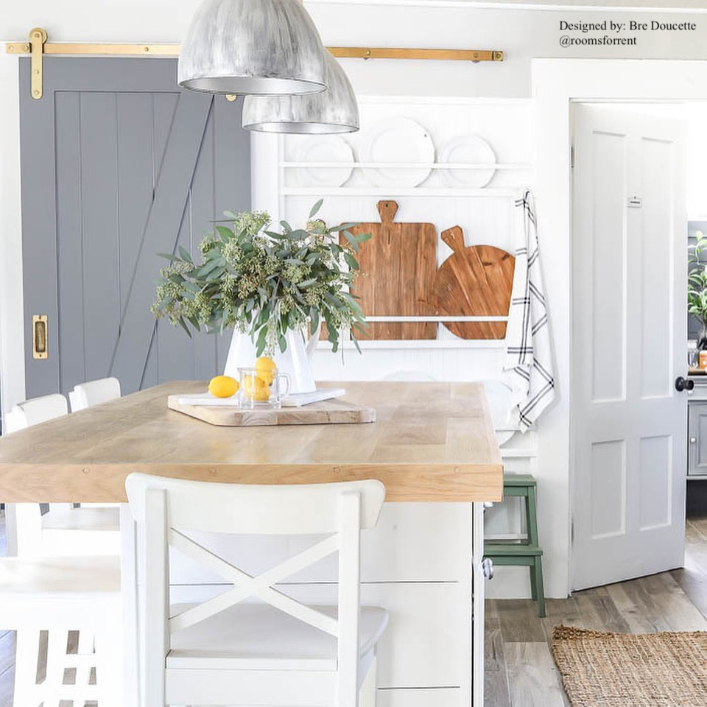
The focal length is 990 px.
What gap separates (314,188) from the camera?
4254mm

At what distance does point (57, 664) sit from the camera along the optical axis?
251cm

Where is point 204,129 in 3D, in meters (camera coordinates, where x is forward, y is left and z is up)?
(4.25, 0.64, 0.96)

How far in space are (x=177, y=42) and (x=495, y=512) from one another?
246 cm

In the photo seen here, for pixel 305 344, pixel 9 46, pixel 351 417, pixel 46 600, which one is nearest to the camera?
pixel 46 600

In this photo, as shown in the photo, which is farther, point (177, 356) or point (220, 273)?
point (177, 356)

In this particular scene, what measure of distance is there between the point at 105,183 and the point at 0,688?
213cm

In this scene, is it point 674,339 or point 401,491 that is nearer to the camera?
point 401,491

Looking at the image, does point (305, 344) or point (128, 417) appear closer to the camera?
point (128, 417)

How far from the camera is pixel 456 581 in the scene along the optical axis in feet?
6.52

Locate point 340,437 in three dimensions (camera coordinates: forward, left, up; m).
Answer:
(2.05, 0.03, -0.18)

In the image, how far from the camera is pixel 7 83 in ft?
13.9

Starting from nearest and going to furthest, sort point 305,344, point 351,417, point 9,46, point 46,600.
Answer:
point 46,600 < point 351,417 < point 305,344 < point 9,46

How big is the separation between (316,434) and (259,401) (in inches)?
13.6

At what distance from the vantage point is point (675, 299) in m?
4.75

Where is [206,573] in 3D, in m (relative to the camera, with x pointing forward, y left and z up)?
(2.04, 0.30, -0.45)

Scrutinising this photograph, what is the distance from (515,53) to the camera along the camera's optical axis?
167 inches

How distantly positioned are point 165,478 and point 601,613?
3.08 m

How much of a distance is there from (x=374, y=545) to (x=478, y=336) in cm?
242

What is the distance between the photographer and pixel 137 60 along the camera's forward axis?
4211mm

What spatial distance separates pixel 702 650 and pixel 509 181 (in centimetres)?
205

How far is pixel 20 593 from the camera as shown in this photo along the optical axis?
6.22 feet

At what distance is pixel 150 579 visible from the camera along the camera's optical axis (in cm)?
150
